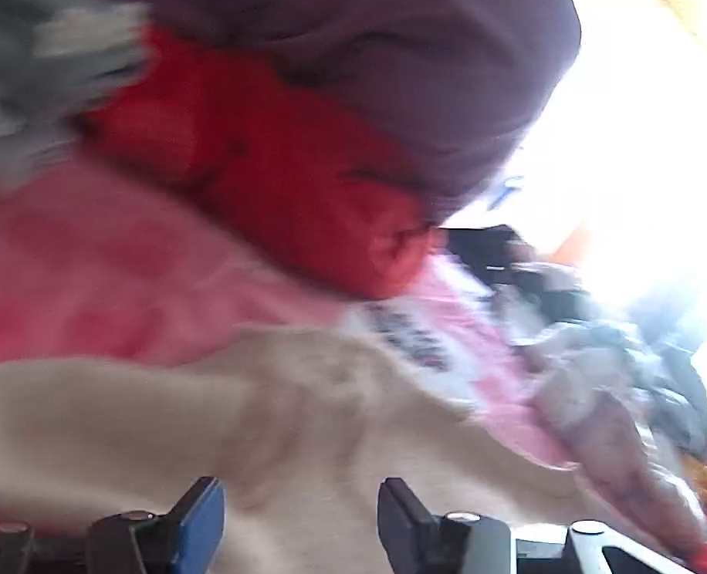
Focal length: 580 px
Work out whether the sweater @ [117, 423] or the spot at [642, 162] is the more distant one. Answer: the spot at [642, 162]
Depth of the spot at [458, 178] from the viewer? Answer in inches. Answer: 23.3 inches
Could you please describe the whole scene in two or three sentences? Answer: Several soft fabric items in different colours are piled up and spread out, some of them blurred. Very bright light washes out the upper right, and more crumpled items are heaped along the right side. Parts of a gripper show along the bottom edge.
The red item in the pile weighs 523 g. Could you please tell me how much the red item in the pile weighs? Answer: 523 g
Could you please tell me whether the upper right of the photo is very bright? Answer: Yes, it is.
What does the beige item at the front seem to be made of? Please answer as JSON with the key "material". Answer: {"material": "fabric"}
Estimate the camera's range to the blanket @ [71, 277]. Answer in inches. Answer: 11.0 inches
